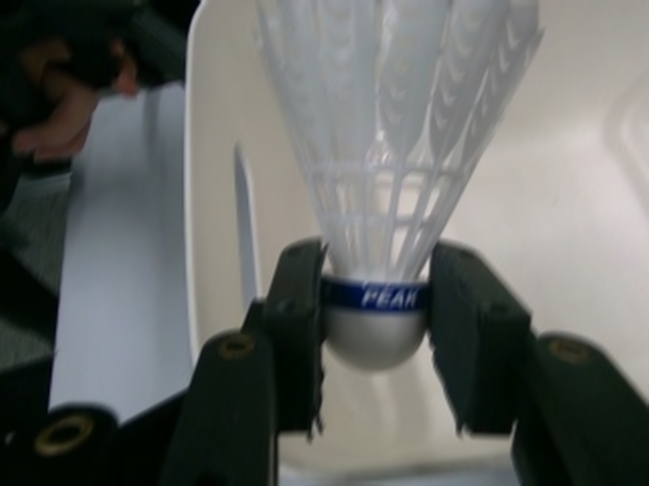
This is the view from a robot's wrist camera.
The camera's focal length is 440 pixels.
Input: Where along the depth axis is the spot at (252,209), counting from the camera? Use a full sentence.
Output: Relative to the camera, the spot at (252,209) sits at a depth of 189 millimeters.
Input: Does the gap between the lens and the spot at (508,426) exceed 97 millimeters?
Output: nope
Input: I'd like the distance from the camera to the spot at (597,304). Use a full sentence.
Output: The distance between the lens and the spot at (597,304) is 236 millimeters.
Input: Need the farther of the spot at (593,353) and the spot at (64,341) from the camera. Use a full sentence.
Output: Between the spot at (593,353) and the spot at (64,341), the object deeper in the scene is the spot at (64,341).
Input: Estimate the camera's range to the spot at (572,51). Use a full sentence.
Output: The z-distance from the camera to the spot at (572,51) is 233 millimeters.
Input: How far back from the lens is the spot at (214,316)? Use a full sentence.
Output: The estimated depth of the spot at (214,316) from the camera is 120 millimeters.
